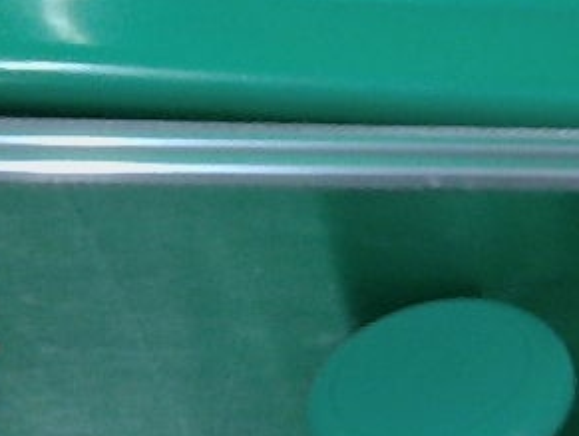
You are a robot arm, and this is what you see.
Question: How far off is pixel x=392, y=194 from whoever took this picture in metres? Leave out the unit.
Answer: 0.139

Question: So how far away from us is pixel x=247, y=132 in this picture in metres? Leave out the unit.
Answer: 0.150

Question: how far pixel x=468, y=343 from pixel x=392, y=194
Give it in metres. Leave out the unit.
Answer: 0.026

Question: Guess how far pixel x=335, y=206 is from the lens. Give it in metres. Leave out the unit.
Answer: 0.141

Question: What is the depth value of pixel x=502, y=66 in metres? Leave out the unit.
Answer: 0.181

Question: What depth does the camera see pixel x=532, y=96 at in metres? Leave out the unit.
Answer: 0.176

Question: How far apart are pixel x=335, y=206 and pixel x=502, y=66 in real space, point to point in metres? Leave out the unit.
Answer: 0.060

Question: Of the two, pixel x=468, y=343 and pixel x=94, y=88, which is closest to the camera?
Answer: pixel x=468, y=343

